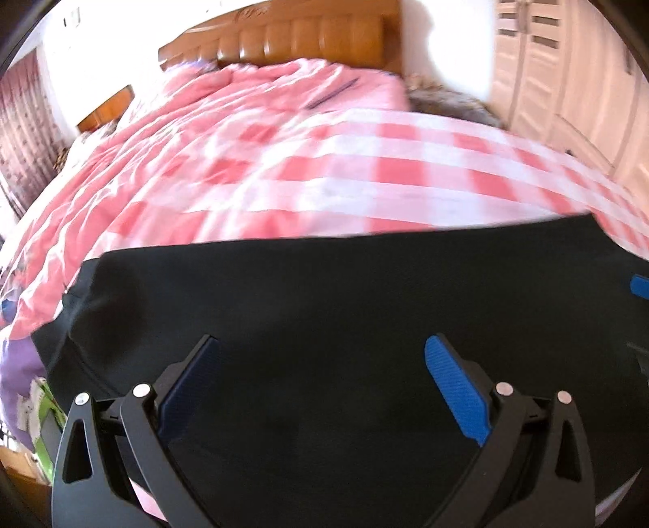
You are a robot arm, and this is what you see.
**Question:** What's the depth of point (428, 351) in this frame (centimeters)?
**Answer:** 10.6 cm.

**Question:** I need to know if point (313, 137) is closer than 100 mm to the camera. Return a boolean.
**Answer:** False

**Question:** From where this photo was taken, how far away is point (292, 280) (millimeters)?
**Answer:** 165 mm.

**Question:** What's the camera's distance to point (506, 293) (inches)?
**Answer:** 5.5 in.

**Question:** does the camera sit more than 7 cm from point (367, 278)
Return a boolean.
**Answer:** True

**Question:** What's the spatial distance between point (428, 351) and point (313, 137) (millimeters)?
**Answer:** 318 mm.

